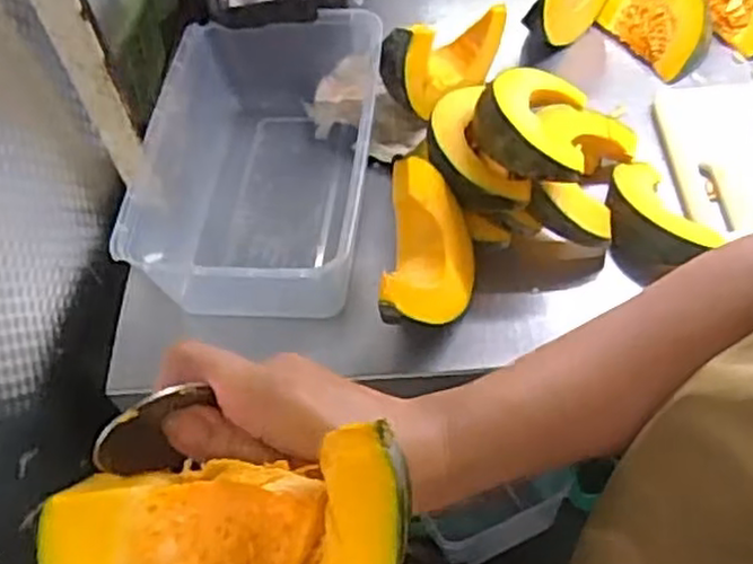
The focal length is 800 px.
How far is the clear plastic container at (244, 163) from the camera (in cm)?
61.4
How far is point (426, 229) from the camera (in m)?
0.511
